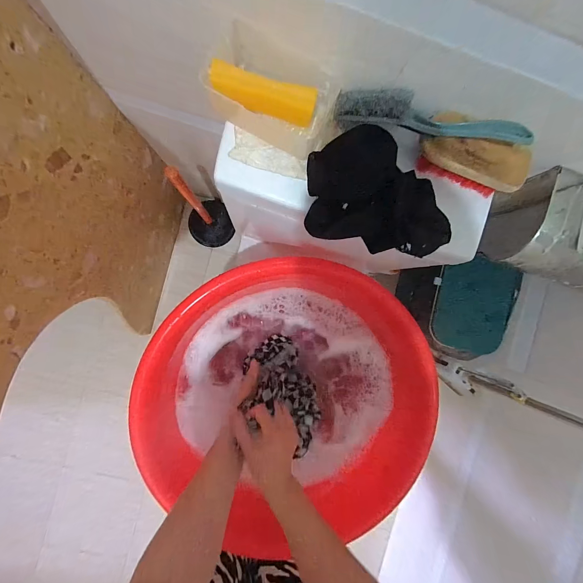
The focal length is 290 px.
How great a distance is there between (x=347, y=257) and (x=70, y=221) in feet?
1.88

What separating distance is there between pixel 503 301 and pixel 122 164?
0.85 metres

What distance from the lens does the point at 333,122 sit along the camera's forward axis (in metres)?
0.33

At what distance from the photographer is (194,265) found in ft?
3.42

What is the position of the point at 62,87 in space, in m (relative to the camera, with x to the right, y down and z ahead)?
(-0.321, -0.286, 0.401)

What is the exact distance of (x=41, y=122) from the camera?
38.2cm

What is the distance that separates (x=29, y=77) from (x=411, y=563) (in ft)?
5.36

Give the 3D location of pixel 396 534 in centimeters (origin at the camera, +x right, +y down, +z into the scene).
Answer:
(42.4, 97.8, 114.9)

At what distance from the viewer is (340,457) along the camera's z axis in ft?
2.04

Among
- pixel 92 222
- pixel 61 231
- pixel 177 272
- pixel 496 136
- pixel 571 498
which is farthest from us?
pixel 177 272

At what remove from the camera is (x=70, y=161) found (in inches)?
17.67

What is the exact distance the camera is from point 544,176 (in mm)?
379

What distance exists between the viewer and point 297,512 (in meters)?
0.40

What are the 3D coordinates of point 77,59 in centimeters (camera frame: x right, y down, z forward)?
(-30.7, -33.3, 41.1)

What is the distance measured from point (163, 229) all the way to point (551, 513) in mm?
1282

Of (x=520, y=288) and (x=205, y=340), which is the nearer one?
(x=205, y=340)

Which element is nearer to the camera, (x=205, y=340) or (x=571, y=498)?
(x=205, y=340)

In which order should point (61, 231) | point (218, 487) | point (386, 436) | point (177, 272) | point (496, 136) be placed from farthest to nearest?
1. point (177, 272)
2. point (386, 436)
3. point (61, 231)
4. point (218, 487)
5. point (496, 136)

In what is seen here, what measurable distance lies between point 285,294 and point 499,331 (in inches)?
18.79

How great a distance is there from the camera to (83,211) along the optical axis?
0.51 m

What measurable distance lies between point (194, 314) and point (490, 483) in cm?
100.0

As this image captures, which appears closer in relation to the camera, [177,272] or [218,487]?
[218,487]

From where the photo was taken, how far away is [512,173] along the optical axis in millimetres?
324
